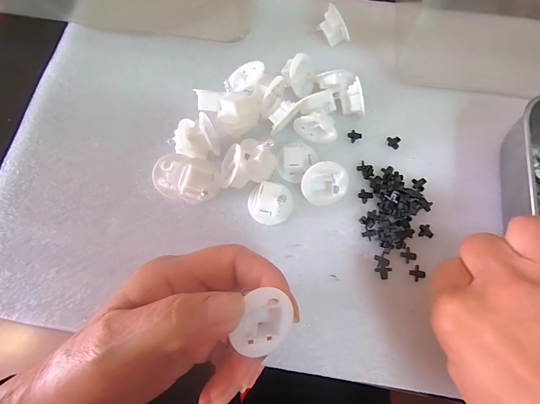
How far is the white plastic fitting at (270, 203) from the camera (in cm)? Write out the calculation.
Endpoints: (247, 203), (293, 203)
Actual size ≈ 3.3 cm
Apparent size = 293 − 247 = 46 px
Focal length ≈ 300 px
Distance = focal length × actual size ÷ apparent size = 300 × 3.3 ÷ 46 = 21.5 cm
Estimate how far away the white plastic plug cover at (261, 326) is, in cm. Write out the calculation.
Endpoints: (276, 288), (250, 357)
Actual size ≈ 3.5 cm
Apparent size = √((276 − 250)² + (357 − 288)²) = 74 px
Distance = focal length × actual size ÷ apparent size = 300 × 3.5 ÷ 74 = 14.2 cm
